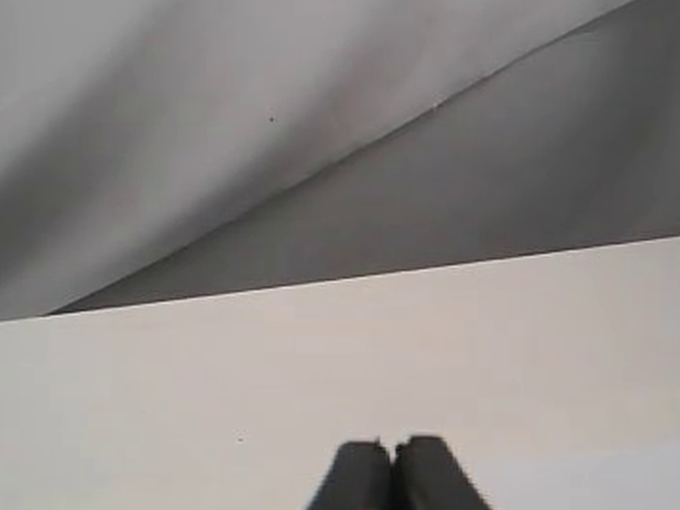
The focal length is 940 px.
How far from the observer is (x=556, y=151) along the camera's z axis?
3.797ft

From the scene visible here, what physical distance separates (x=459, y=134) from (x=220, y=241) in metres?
0.30

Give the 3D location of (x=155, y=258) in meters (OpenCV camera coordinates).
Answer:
(-0.199, 0.005, 1.028)

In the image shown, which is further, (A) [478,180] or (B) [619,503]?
(A) [478,180]

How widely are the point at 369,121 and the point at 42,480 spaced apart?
0.64 metres

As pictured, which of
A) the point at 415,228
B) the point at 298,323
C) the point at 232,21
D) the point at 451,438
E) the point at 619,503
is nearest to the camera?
the point at 619,503

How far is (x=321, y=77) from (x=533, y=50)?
261 millimetres

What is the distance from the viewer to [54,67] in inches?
35.82

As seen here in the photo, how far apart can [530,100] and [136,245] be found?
0.49 meters

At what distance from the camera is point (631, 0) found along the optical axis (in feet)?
3.62

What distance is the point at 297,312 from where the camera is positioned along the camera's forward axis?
2.283 feet

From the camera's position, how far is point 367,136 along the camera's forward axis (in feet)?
3.49

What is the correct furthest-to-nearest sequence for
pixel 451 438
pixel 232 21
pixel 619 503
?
pixel 232 21, pixel 451 438, pixel 619 503

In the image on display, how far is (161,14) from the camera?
930mm

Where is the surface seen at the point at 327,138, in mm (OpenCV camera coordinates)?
(-13, -128, 1045)

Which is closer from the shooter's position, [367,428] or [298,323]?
[367,428]

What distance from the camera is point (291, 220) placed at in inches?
42.17

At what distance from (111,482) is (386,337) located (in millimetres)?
225

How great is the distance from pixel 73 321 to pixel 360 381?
0.23 m

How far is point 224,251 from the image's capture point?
41.58 inches

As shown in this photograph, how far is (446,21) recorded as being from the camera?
1045 millimetres

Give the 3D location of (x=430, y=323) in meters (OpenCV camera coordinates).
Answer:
(0.065, 0.049, 0.672)

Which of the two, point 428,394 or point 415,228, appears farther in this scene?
point 415,228
